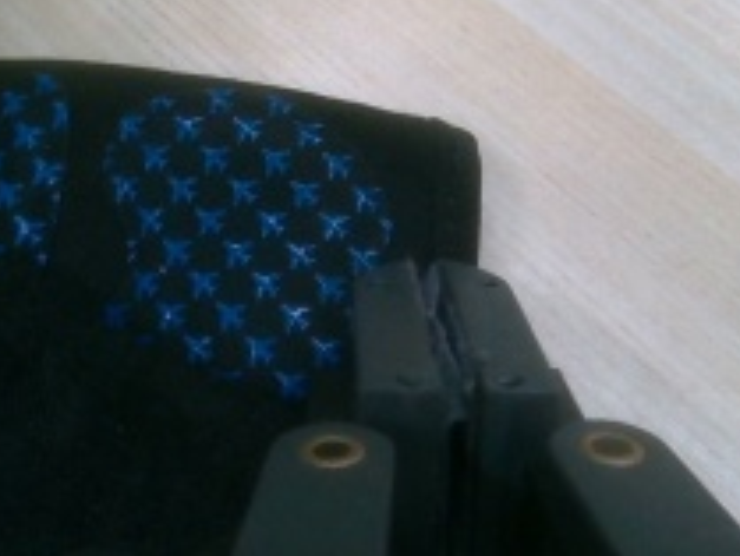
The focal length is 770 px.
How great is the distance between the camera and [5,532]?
0.094 m

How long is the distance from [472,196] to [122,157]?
0.053m

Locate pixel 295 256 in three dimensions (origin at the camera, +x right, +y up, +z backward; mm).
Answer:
(-11, 3, -110)

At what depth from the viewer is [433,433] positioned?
0.248ft

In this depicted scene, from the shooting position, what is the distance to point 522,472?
0.248ft

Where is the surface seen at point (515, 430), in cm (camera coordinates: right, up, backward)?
(1.4, -1.5, -7.5)

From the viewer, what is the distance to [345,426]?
0.073 metres

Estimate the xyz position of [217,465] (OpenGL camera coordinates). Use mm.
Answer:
(-18, -22, -89)

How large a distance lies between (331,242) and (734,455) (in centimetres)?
6.6

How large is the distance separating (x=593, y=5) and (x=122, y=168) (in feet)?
0.290

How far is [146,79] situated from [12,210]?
0.095ft

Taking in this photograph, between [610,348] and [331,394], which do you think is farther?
[610,348]

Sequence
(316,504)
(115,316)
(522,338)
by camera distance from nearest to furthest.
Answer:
(316,504) < (522,338) < (115,316)

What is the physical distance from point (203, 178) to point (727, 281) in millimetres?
83

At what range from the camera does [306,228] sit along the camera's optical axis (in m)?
0.114

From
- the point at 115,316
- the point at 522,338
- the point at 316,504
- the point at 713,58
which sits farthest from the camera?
the point at 713,58

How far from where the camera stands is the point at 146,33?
0.469 ft

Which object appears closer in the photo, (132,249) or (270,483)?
(270,483)

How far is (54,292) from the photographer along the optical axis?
0.368 ft

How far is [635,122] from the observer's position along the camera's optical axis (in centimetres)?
13.2

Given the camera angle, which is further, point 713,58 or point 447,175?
point 713,58

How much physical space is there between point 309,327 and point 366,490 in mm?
33

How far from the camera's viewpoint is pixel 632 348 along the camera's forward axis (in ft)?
0.389
